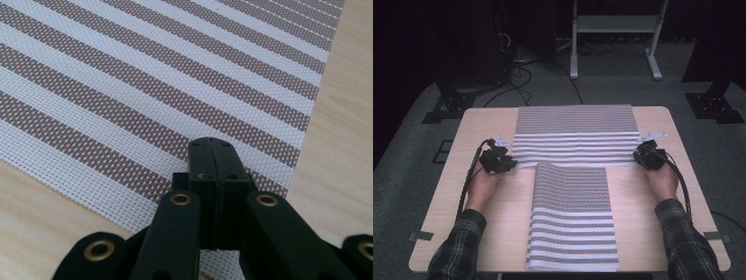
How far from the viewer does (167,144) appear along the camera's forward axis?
120 mm

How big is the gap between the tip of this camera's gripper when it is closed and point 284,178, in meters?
0.042

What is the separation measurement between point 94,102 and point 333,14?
181 mm

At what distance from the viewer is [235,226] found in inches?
2.89

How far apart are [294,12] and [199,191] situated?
0.548ft

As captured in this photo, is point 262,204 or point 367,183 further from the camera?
point 367,183

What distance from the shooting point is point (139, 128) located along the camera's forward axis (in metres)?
0.121

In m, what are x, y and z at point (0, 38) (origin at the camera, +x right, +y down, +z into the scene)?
(-0.099, -0.055, 0.133)

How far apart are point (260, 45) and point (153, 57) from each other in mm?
69

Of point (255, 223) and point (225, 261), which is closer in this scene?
point (255, 223)

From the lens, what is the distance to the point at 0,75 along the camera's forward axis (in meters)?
0.123

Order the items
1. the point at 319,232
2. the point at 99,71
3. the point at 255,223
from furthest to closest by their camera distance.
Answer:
the point at 99,71, the point at 319,232, the point at 255,223

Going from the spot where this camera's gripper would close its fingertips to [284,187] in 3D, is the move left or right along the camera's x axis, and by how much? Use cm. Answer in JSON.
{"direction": "right", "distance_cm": 3.9}

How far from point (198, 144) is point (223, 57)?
0.077 m

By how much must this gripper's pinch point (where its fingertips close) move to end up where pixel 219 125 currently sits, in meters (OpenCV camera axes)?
(0.010, -0.014, 0.016)

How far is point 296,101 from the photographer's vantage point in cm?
14.3

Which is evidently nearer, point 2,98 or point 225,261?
point 225,261

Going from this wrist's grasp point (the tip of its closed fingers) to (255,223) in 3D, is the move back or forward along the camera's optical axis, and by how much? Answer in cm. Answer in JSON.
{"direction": "back", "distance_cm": 5.1}

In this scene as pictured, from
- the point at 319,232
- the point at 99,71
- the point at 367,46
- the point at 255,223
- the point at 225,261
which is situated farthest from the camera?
the point at 367,46

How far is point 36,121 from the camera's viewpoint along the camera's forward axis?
115mm

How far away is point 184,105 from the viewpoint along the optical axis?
5.14 inches

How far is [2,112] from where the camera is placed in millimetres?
114

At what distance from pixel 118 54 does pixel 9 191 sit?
0.086m

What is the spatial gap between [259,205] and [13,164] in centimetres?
10.0

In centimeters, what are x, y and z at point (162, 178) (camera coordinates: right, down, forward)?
(-1.1, 1.7, 11.2)

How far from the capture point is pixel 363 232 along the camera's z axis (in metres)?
0.114

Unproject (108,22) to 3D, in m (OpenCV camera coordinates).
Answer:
(-0.047, -0.069, 0.149)
